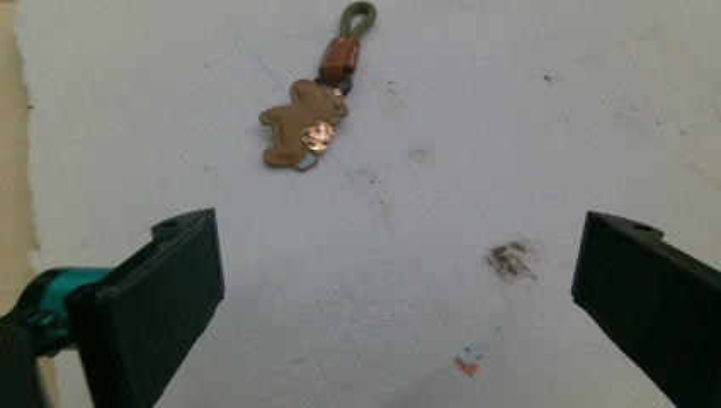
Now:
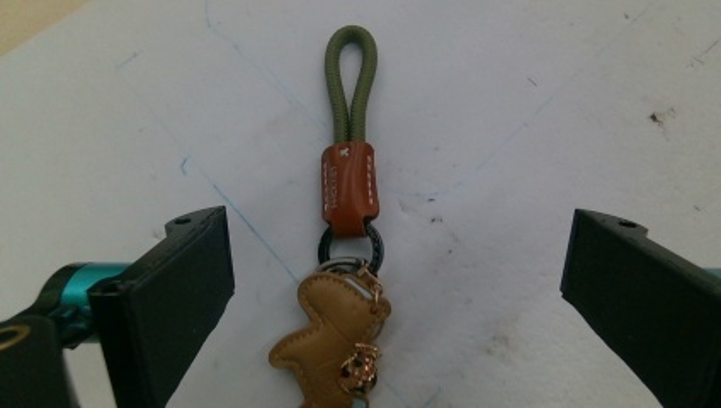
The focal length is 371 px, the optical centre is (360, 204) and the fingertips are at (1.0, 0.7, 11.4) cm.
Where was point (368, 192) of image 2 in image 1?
[350, 58]
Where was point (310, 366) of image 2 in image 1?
[285, 123]
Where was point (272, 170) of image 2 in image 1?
[293, 52]
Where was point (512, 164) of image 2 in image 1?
[449, 78]
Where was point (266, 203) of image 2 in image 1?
[283, 64]
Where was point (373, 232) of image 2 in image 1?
[349, 79]
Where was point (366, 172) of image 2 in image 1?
[352, 51]
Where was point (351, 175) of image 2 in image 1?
[342, 50]
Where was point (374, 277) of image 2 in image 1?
[342, 96]
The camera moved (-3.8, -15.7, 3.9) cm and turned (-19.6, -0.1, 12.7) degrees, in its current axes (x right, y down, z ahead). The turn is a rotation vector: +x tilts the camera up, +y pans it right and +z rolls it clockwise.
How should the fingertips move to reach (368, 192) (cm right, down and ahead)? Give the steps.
In image 1: (350, 58)
Lens distortion: small
Corrected for the turn = (350, 58) rotated by (19.6, 0.1, -12.7) degrees = (293, -110)
Shift in y = -110 − 192 = -302 px
Pixels from centre = -110 − 204 = -314 px
Depth = (focal length × move down − pixels from centre × move ahead) ÷ shift = (371 × (-15.7) − (-314) × 3.9) ÷ (-302) = (-5824.7 − (-1224.6)) ÷ (-302) = -4600.1 ÷ (-302) = 15.2 cm
Right of the camera = (x − centre x) × depth ÷ focal length = (368 − 360) × 15.2 ÷ 371 = 0.3 cm
Down from the camera = (y − centre y) × depth ÷ focal length = (192 − 204) × 15.2 ÷ 371 = -0.5 cm
From the fingertips = (right, down, depth) − fingertips = (0.3, -0.5, 15.2) − (1.0, 0.7, 11.4) = (-0.7, -1.2, 3.8) cm
Is that point where the fingertips would close? no
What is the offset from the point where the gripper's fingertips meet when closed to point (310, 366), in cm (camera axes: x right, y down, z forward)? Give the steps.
In image 1: (285, 123)
Lens distortion: small
Corrected for the turn = (285, 123) rotated by (19.6, 0.1, -12.7) degrees = (242, -3)
Shift in y = -3 − 366 = -369 px
Pixels from centre = -3 − 204 = -207 px
Depth = (focal length × move down − pixels from centre × move ahead) ÷ shift = (371 × (-15.7) − (-207) × 3.9) ÷ (-369) = (-5824.7 − (-807.3)) ÷ (-369) = -5017.4 ÷ (-369) = 13.6 cm
Right of the camera = (x − centre x) × depth ÷ focal length = (310 − 360) × 13.6 ÷ 371 = -1.8 cm
Down from the camera = (y − centre y) × depth ÷ focal length = (366 − 204) × 13.6 ÷ 371 = 5.9 cm
From the fingertips = (right, down, depth) − fingertips = (-1.8, 5.9, 13.6) − (1.0, 0.7, 11.4) = (-2.8, 5.2, 2.2) cm
Is that point where the fingertips would close? no
